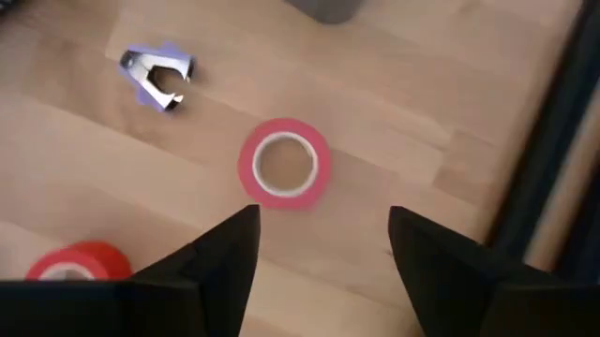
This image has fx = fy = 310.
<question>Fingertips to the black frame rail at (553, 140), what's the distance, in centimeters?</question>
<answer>20.1 cm, roughly.</answer>
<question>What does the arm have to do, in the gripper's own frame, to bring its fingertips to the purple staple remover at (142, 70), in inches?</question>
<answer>It's 4.6 in to the left, 1.8 in up and 4.8 in forward.</answer>
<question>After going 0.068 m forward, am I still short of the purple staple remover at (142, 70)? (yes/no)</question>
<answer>yes</answer>
